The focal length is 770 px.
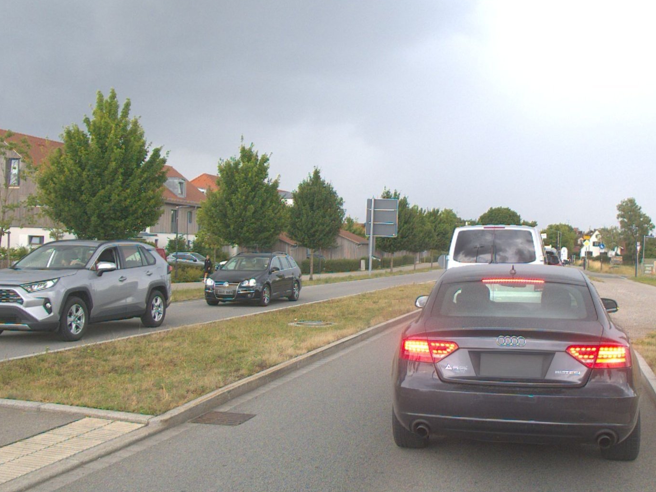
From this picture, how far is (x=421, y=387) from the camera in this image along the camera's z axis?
5.27 meters

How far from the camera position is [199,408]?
24.0 feet

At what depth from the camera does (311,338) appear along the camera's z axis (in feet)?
41.0

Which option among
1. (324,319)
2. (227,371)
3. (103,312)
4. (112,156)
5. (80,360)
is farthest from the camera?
(112,156)

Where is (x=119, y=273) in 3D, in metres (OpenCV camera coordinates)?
(-3.80, 0.47, 14.19)

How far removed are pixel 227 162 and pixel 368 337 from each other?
27.0m

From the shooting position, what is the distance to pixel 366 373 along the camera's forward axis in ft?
32.3

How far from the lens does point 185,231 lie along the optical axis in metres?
79.2

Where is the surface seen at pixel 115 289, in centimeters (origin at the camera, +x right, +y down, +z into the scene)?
(-379, 74, 1384)

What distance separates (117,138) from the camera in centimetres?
2686

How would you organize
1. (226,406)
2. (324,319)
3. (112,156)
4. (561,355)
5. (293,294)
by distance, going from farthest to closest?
(112,156) → (293,294) → (324,319) → (226,406) → (561,355)

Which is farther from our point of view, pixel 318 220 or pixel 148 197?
pixel 318 220

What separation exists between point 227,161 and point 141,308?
2554cm

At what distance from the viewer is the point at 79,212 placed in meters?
26.3

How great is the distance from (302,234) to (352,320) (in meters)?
33.7

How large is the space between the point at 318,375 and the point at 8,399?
367 cm

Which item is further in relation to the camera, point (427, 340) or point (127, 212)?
point (127, 212)

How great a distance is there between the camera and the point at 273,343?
12095mm

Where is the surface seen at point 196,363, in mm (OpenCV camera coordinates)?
(-1636, 1405, 9670)

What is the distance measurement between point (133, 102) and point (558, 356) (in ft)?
81.7

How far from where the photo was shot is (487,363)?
17.0 ft

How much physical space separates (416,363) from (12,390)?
4665mm

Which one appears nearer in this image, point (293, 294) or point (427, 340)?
point (427, 340)
